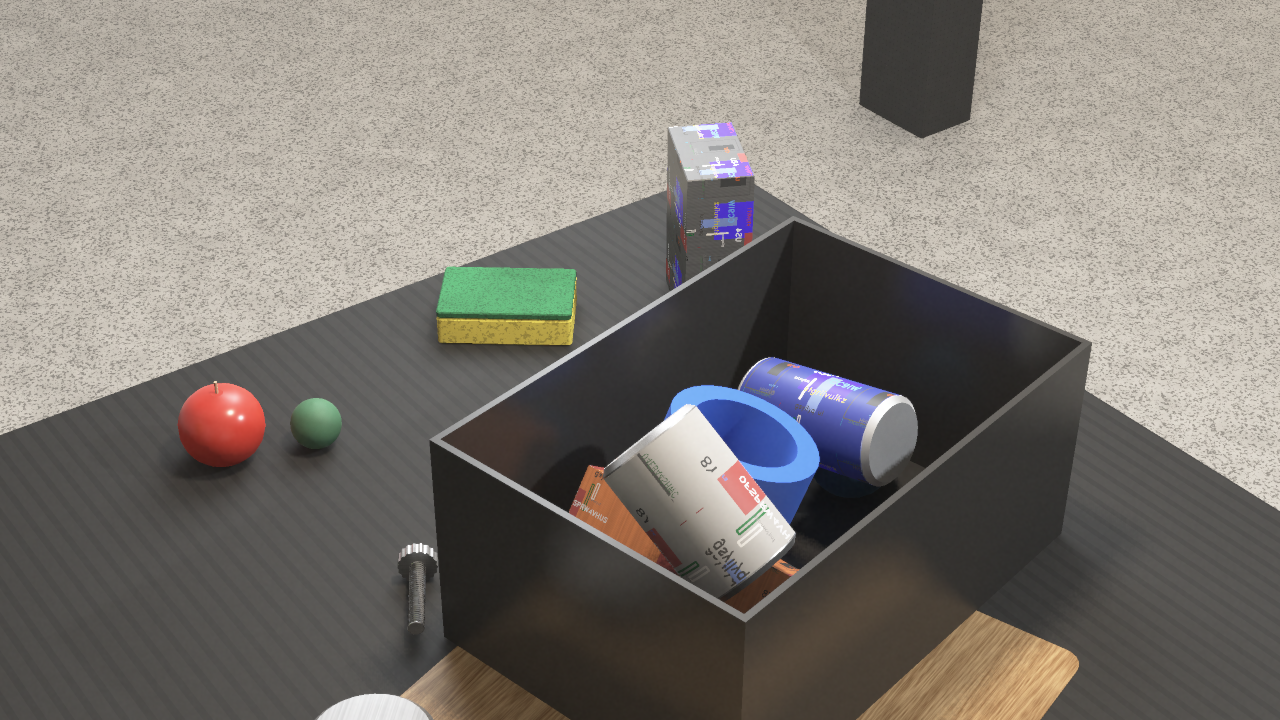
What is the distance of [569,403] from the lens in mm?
1329

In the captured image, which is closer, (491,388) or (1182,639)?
(1182,639)

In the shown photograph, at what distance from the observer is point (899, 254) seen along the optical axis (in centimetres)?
342.2

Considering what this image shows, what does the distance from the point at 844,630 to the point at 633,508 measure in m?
0.152

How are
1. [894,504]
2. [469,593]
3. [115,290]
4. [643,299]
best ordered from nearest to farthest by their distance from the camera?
[894,504] < [469,593] < [643,299] < [115,290]

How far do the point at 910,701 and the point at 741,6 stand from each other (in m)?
3.183

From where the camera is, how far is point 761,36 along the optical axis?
13.672 feet

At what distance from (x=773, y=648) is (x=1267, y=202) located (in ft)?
8.908

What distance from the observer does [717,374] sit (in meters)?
1.464

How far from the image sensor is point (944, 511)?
1.245 metres

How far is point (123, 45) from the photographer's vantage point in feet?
13.532

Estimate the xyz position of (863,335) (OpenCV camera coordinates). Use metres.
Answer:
(0.170, -0.019, 1.466)

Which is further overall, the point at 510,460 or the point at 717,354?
the point at 717,354

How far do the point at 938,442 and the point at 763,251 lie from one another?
19.7 centimetres

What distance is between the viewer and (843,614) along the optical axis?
118.8 centimetres

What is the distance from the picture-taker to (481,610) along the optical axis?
1281mm

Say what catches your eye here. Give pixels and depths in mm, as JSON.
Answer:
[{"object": "bolt", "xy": [417, 574], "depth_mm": 1355}, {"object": "can", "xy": [841, 418], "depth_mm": 1339}]

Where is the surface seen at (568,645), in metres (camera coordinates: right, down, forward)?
(-0.046, 0.182, 1.228)
